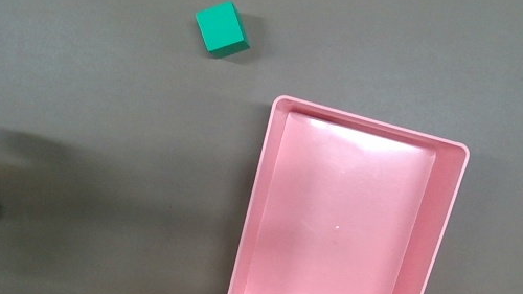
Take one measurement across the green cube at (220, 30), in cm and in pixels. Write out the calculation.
Actual size: about 5.0 cm
Edges: (203, 37), (241, 23)
Size in pixels = sqrt((241 - 203)^2 + (37 - 23)^2) = 40 px
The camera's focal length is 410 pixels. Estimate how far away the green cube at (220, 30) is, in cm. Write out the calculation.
Distance = focal length * actual size / size in pixels = 410 * 5.0 / 40 = 51.2 cm
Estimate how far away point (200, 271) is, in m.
0.615
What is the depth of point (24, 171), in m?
0.590
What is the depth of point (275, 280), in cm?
61.6
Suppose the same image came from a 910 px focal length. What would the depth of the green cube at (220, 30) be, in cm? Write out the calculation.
Distance = focal length * actual size / size in pixels = 910 * 5.0 / 40 = 113.8 cm
